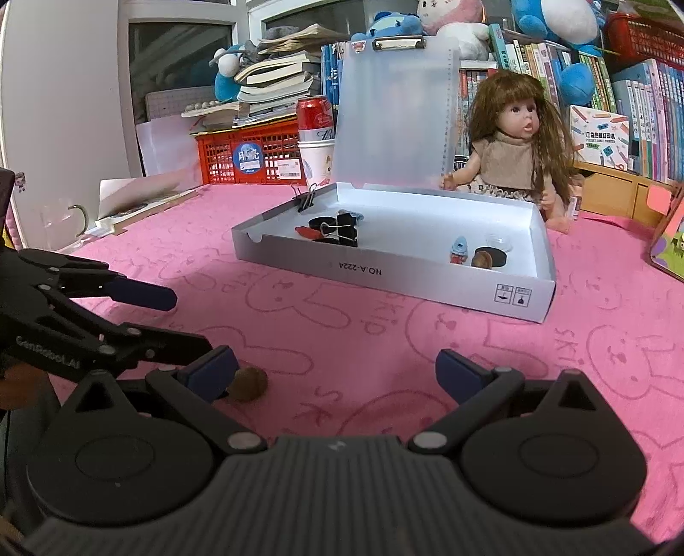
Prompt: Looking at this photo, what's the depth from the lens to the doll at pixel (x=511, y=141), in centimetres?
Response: 38.2 centimetres

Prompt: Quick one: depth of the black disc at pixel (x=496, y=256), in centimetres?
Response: 28.1 centimetres

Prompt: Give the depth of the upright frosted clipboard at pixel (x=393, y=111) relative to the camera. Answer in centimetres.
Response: 49.3 centimetres

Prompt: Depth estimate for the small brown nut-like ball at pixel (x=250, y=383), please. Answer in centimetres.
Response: 15.8 centimetres

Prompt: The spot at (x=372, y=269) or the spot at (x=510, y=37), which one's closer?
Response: the spot at (x=372, y=269)

